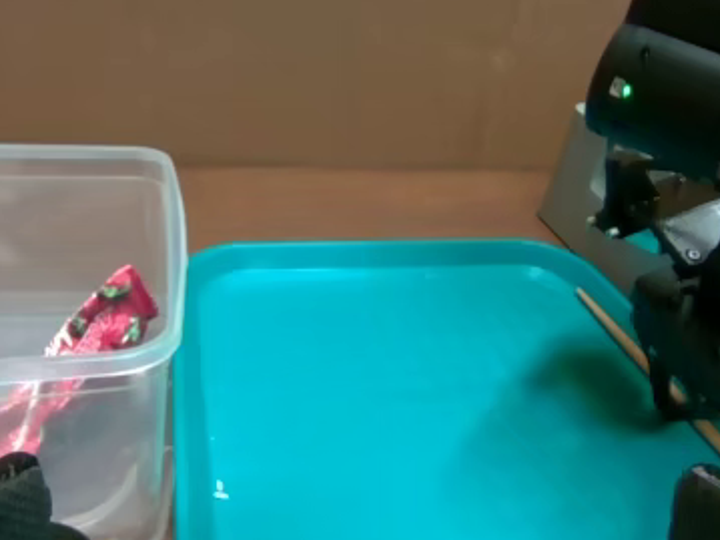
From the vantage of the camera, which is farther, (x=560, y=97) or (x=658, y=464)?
(x=560, y=97)

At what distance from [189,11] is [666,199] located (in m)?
0.401

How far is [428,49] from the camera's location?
59.1 cm

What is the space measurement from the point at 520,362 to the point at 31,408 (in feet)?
0.913

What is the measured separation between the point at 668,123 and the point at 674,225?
0.101 m

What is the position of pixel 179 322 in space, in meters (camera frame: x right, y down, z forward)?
(-0.061, 0.018, 0.222)

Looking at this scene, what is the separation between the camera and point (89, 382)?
20.6 cm

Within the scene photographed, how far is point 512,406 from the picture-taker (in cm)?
36.3

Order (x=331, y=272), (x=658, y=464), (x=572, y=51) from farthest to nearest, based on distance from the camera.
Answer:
(x=572, y=51), (x=331, y=272), (x=658, y=464)

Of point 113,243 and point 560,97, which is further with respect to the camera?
point 560,97

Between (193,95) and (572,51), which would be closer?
(193,95)

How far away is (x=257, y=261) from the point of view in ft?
1.470

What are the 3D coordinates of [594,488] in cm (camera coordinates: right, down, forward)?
(11.5, 10.7, 31.8)

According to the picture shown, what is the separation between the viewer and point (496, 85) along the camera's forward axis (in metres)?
0.626

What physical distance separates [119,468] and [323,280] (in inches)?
9.19

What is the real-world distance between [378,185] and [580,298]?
0.224m

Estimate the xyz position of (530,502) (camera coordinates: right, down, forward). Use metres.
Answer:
(0.080, 0.109, 0.306)

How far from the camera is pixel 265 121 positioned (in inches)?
23.42

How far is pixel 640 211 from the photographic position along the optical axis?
0.334 m

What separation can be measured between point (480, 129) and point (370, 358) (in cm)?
34.4

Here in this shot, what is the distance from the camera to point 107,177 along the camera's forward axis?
0.345m

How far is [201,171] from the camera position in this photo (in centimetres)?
58.7

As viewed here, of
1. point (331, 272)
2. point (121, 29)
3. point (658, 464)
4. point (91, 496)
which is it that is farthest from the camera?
point (121, 29)
